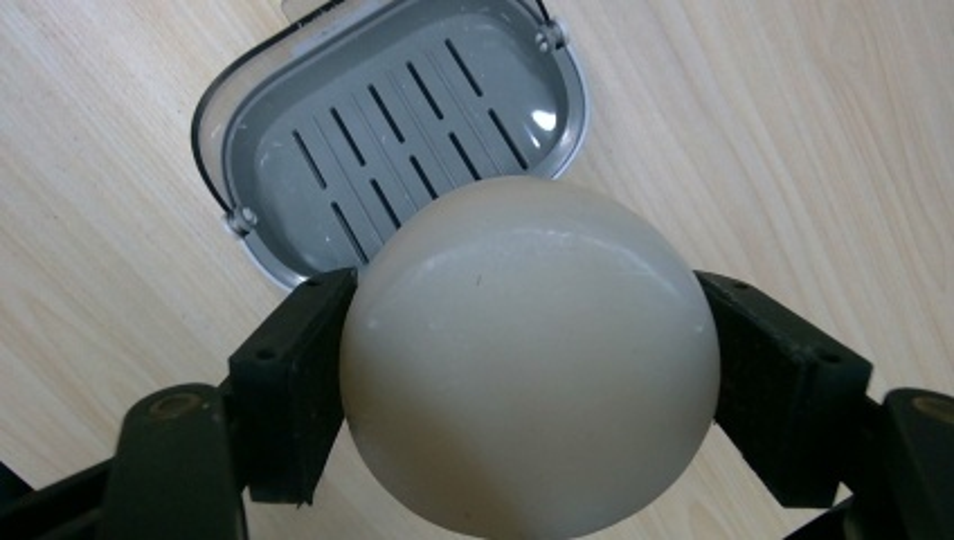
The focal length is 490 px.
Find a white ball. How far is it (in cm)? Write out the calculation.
Position in the image: (532, 345)
Edge pixels: (343, 357), (716, 357)
Apparent size = 716 - 343 = 373 px
True size ≈ 6.3 cm
Distance = focal length * true size / apparent size = 490 * 6.3 / 373 = 8.3 cm
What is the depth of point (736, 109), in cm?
22.4
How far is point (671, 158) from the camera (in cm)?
22.6
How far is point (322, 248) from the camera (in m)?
0.195
